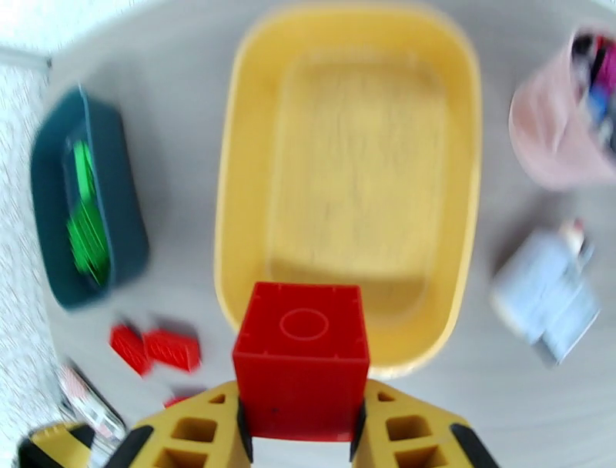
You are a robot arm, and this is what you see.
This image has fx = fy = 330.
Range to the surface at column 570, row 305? 0.156 metres.
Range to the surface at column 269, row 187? 0.260 metres.
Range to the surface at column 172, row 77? 0.286 metres.
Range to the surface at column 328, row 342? 0.070 metres.
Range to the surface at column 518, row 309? 0.173 metres.
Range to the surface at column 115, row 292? 0.341 metres.
